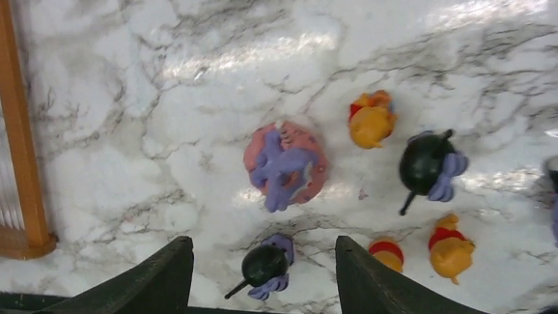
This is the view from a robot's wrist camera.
what's the side-to-side gap from the fingers to the dark round toy @ 427,150
Reply in plain English.
=> About 3.6 inches to the right, I think.
What's the spacing between the jaw tips and the orange toy @ 451,249? Reply in plain English.
=> 5.7 inches from the fingertips.
With respect to the gripper, is the purple bow @ 455,165 located on the left or on the right? Reply in plain English.
=> Right, I think.
